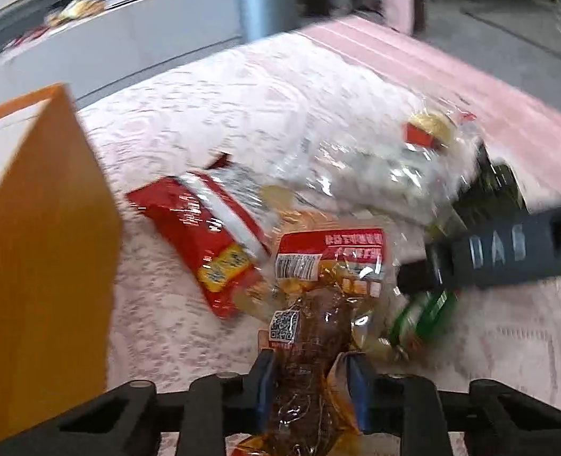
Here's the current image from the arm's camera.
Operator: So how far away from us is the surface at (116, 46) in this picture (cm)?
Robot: about 135.8 centimeters
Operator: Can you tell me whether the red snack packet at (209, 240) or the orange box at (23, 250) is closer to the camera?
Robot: the orange box
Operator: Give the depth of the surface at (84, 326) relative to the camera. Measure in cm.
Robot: about 18.3 centimeters
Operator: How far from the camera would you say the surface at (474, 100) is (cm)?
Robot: about 36.6 centimeters
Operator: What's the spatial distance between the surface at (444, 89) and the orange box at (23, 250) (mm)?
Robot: about 403 millimeters
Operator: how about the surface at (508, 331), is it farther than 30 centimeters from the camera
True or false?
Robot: false
